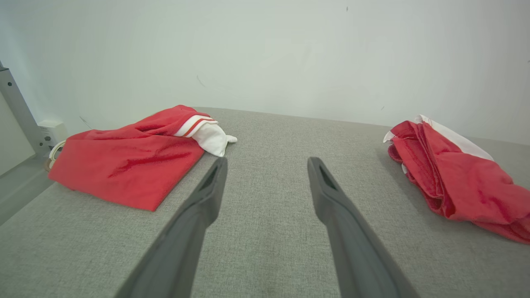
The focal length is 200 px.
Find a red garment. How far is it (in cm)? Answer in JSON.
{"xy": [124, 164], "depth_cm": 21.6}
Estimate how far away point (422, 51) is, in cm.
52.3
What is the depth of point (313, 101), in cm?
60.8
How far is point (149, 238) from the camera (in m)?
0.184
